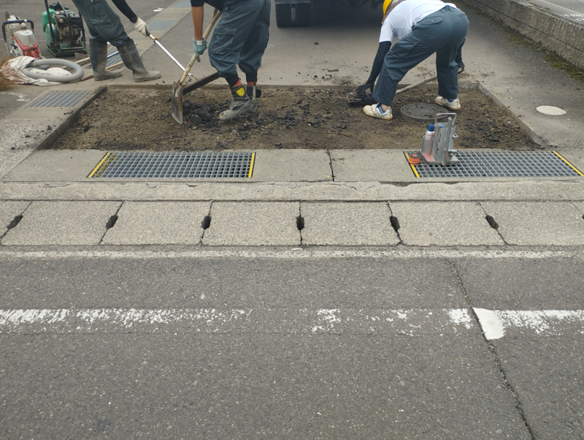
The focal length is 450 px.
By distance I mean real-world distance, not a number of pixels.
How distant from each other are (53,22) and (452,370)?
8438 mm

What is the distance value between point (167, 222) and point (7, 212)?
142cm

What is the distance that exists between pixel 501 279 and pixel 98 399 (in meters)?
2.68

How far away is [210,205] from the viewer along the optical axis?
159 inches

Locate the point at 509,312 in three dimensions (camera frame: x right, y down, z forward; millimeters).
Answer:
(1410, 598, 2934)

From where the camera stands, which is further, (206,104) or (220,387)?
(206,104)

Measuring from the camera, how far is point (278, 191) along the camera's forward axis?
4195 millimetres

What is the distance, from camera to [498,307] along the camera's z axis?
2.98 meters

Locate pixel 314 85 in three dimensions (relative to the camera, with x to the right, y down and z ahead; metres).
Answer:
(0.33, -2.00, 6.77)

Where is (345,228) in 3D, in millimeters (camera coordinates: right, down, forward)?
(442, 69, 3736)

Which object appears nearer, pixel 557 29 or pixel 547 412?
pixel 547 412

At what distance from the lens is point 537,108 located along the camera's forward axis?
5926 mm

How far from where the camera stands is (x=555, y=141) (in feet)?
16.7

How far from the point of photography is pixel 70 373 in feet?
8.36

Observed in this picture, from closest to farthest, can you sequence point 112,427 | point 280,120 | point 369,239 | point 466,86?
point 112,427, point 369,239, point 280,120, point 466,86

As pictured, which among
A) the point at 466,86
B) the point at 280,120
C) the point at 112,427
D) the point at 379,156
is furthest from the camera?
the point at 466,86

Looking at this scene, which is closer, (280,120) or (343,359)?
(343,359)

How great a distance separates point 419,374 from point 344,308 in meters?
0.63

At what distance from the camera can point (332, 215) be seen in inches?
153

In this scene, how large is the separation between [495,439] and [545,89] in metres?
5.87

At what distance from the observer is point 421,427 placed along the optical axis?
227 cm

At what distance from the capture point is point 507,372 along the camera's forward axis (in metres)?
2.54

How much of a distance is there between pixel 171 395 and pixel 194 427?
24 centimetres
